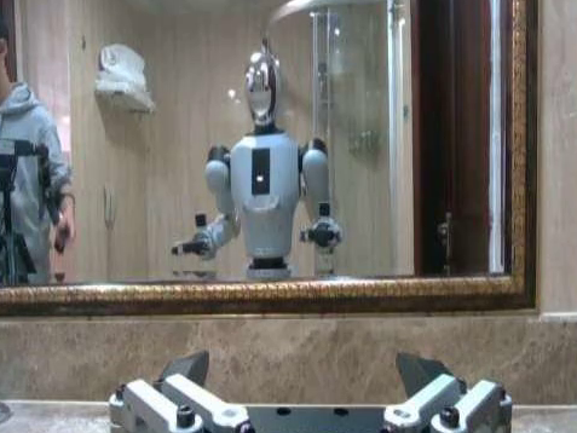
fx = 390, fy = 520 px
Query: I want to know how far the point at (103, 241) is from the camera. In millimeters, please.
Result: 2586 millimeters.
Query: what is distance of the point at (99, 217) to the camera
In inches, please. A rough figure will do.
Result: 101 inches.
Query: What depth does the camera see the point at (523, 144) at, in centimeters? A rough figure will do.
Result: 69 centimeters.
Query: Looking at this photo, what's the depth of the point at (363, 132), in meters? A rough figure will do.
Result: 2.64 meters.
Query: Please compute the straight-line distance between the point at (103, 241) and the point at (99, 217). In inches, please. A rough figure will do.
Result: 5 inches.
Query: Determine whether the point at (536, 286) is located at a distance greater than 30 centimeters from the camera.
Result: Yes.
